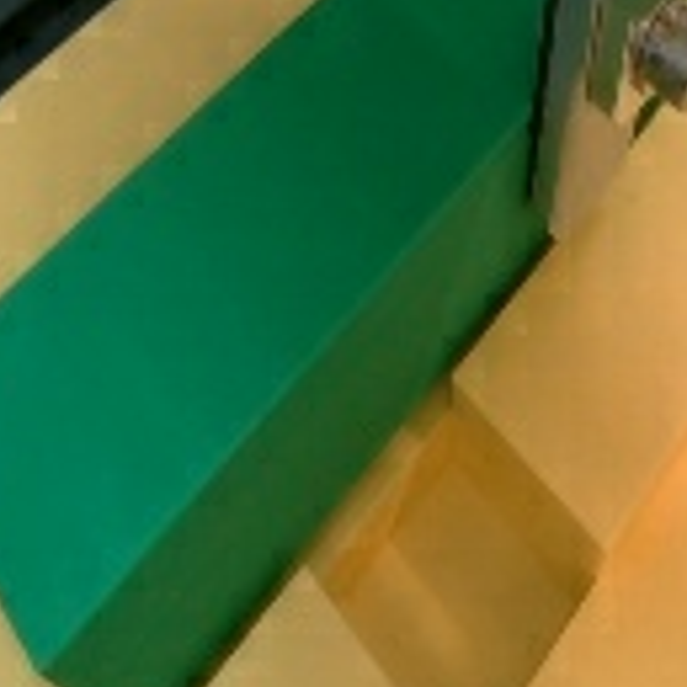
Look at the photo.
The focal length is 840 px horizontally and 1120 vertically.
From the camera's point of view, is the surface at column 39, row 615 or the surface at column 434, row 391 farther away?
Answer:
the surface at column 434, row 391
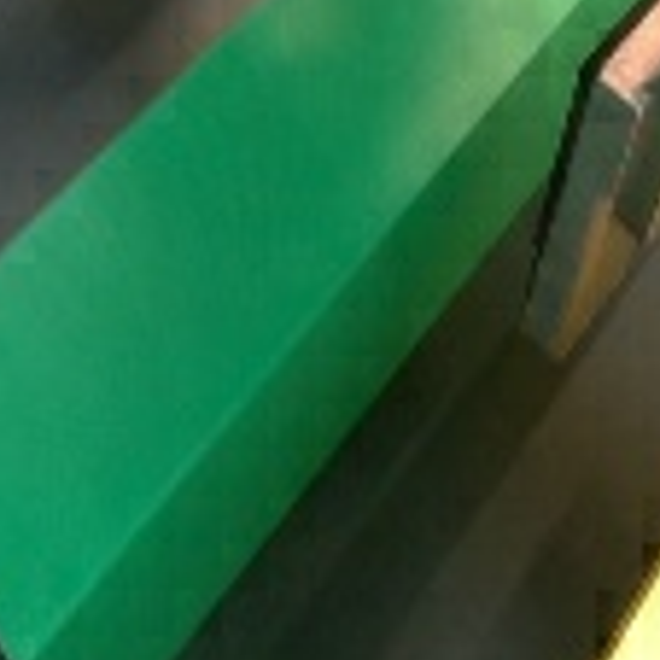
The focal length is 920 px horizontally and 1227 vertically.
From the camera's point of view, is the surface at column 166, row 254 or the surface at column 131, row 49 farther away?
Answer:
the surface at column 131, row 49
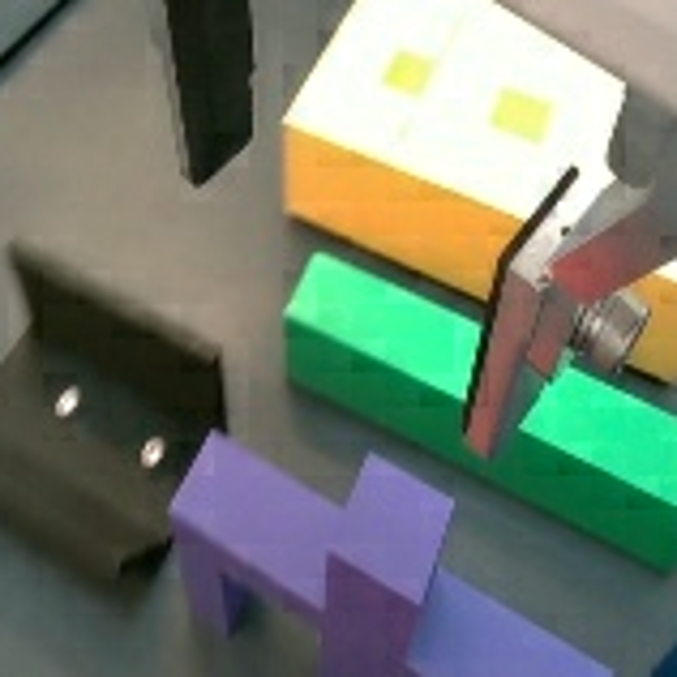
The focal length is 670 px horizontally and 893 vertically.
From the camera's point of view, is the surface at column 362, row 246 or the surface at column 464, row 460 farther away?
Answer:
the surface at column 362, row 246
